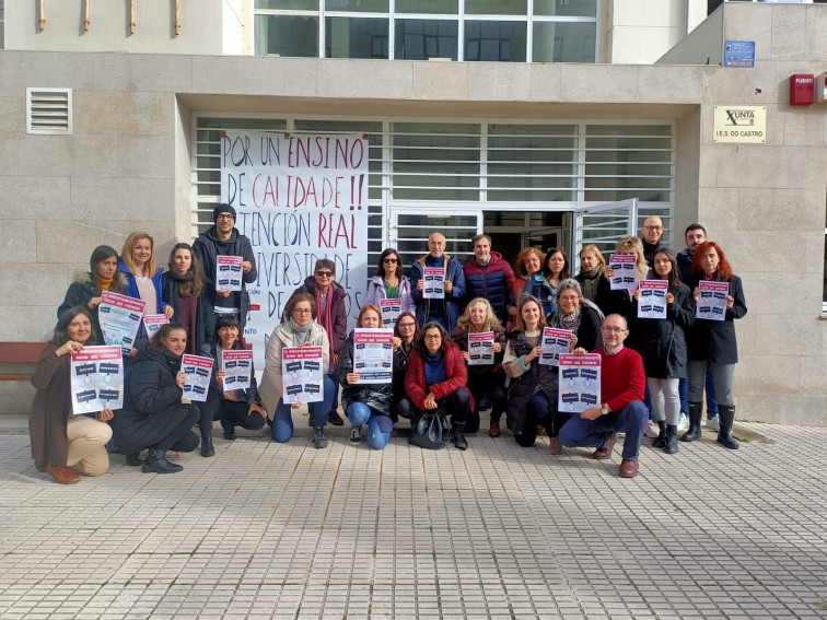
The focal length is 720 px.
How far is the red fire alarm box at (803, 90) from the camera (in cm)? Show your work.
Opposite edges: (802, 74), (802, 106)
True span ≈ 38.1 cm
Apparent span = 106 - 74 = 32 px
Depth = focal length × true span / apparent span = 720 × 38.1 / 32 = 857.2 cm
